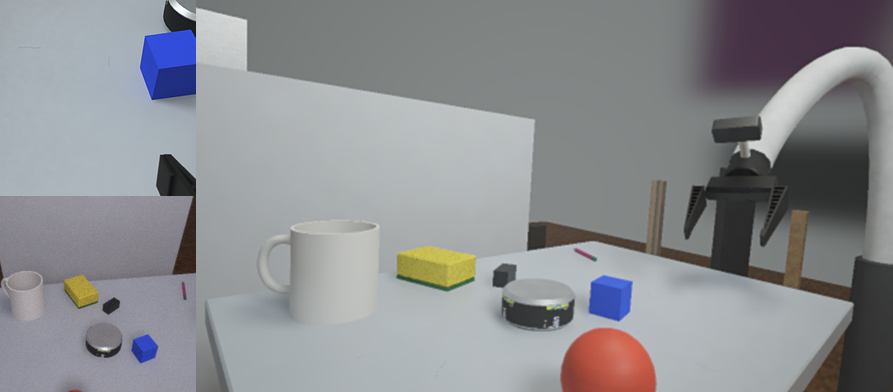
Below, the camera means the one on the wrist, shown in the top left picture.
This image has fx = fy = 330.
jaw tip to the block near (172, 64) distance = 0.154 meters.
